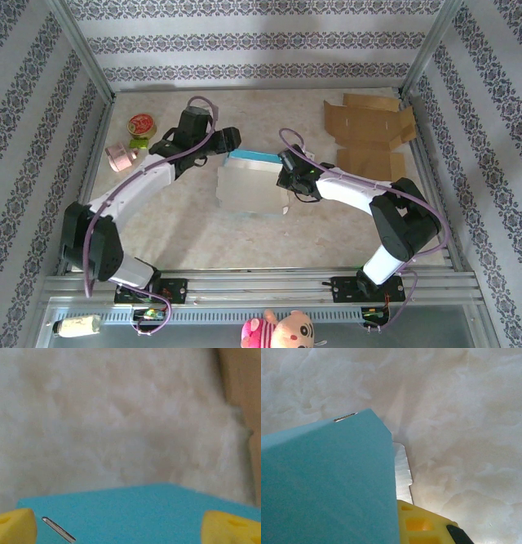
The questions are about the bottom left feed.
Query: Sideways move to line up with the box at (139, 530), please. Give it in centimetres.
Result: 1.5 cm right
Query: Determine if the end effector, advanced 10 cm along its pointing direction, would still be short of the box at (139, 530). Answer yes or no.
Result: no
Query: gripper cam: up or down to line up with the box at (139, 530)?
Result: down
